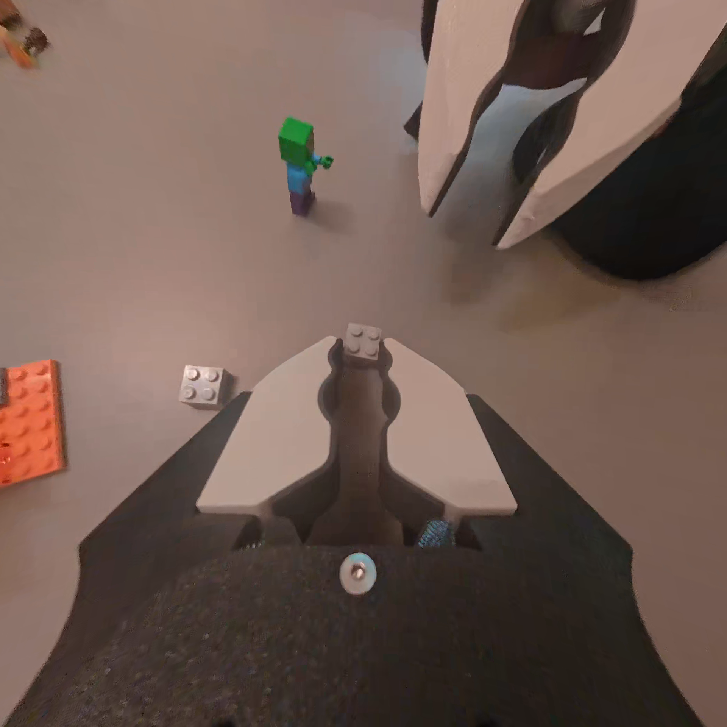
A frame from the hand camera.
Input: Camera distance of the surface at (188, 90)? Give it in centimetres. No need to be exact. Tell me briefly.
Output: It's roughly 18 cm from the lens.
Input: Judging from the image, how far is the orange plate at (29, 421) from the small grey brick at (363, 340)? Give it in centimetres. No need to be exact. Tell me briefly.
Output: roughly 14 cm
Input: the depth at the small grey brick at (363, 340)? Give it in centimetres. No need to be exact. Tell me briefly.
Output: Somewhere near 14 cm.
